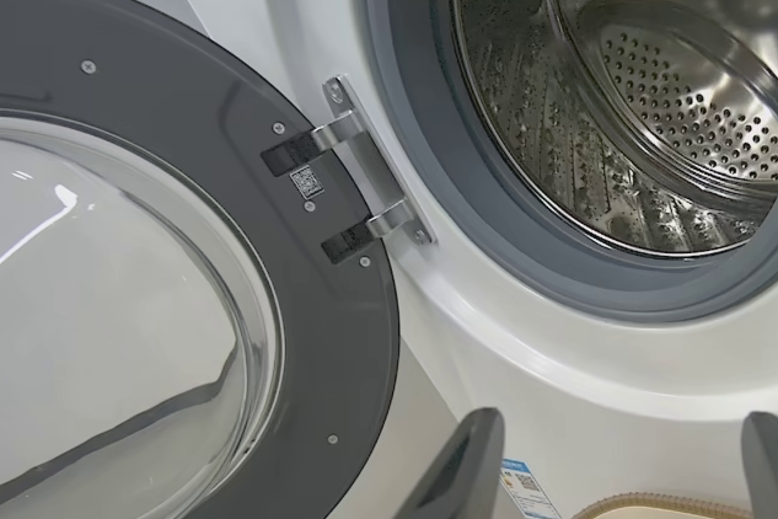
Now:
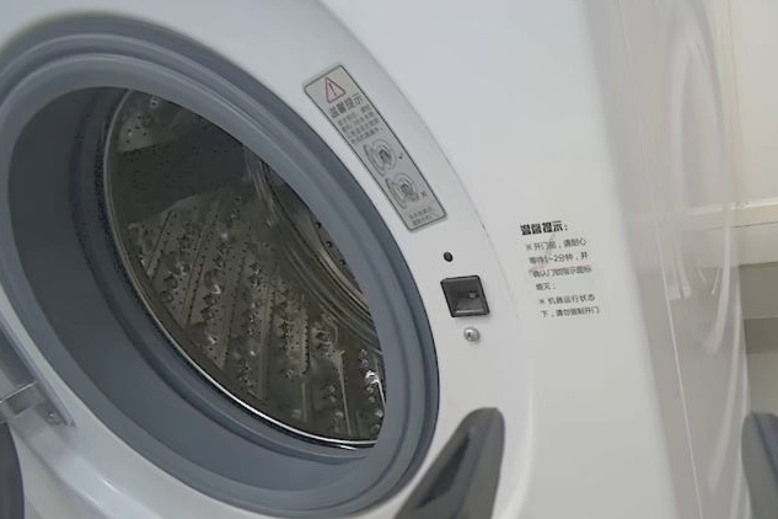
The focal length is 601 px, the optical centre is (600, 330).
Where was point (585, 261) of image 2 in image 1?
out of view
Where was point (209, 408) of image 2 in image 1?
[550, 225]
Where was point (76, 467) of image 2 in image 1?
[438, 286]
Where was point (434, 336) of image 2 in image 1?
out of view
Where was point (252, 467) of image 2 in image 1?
[604, 275]
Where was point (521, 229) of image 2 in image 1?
out of view
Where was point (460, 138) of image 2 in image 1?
out of view
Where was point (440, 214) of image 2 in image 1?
out of view
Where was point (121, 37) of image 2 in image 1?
out of view
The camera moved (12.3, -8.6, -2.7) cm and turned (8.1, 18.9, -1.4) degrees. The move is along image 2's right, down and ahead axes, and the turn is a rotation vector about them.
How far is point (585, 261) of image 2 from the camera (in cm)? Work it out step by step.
Match in image 1: out of view, so can't triangulate
Estimated depth ≈ 26.4 cm
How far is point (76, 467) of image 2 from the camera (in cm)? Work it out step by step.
Match in image 1: (438, 286)
Lens distortion: too large to triangulate
Estimated depth ≈ 47.6 cm
